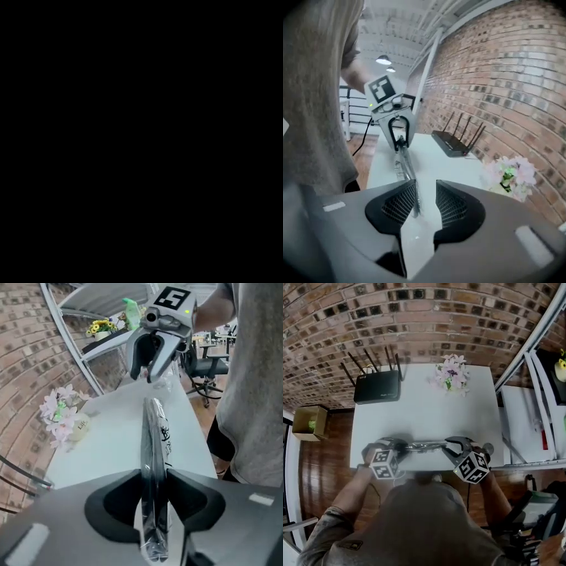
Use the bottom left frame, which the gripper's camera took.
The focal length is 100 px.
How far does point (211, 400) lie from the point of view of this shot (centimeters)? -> ~118.6 centimeters
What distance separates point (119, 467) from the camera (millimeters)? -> ~229 millimeters
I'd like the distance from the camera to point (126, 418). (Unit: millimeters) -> ~345 millimeters
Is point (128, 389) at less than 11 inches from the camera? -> No
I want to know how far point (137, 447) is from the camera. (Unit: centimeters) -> ~25.0 centimeters
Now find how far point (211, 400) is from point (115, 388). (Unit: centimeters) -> ~134.8 centimeters
